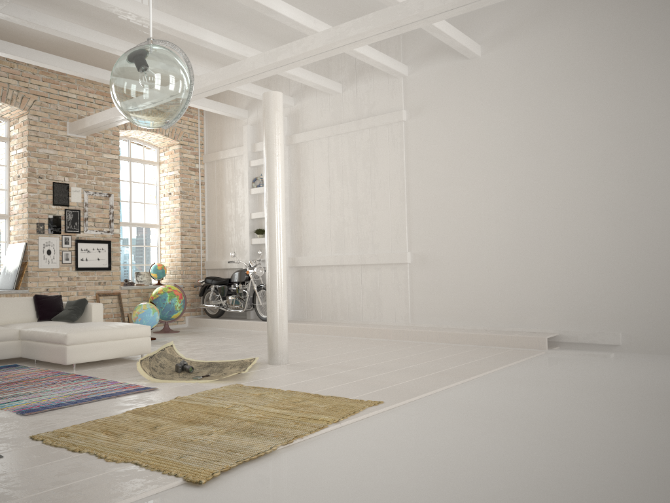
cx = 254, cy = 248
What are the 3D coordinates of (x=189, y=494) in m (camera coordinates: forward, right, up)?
(2.76, -0.31, -1.16)

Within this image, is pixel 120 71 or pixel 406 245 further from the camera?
pixel 406 245

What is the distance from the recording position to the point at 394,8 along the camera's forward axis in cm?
579

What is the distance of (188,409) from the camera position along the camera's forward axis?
14.5 ft

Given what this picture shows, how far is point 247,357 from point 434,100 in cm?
490

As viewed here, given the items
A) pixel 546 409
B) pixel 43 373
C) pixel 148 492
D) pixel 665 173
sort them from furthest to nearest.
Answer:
1. pixel 665 173
2. pixel 43 373
3. pixel 546 409
4. pixel 148 492

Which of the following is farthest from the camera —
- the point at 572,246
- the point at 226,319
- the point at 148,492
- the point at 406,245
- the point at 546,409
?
the point at 226,319

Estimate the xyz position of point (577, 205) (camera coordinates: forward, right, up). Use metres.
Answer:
(7.54, 4.17, 0.56)

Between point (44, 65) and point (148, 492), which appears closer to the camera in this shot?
point (148, 492)

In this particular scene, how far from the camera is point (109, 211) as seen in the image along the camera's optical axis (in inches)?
414

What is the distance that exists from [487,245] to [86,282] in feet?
21.4

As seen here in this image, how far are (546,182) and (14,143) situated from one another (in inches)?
323

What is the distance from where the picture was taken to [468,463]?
313 centimetres

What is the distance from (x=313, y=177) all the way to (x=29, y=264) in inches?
198

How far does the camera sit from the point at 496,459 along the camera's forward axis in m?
3.18

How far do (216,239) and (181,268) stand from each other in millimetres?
970

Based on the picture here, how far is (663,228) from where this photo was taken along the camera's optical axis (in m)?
6.91

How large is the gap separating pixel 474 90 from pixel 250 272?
15.7 ft

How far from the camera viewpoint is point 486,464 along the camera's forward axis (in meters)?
3.10

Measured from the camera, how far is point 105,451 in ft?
11.1

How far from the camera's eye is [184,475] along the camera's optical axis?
2.95 metres

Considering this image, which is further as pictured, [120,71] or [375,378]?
[375,378]

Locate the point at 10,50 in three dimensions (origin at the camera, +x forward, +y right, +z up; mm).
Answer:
(7999, -3352, 2709)
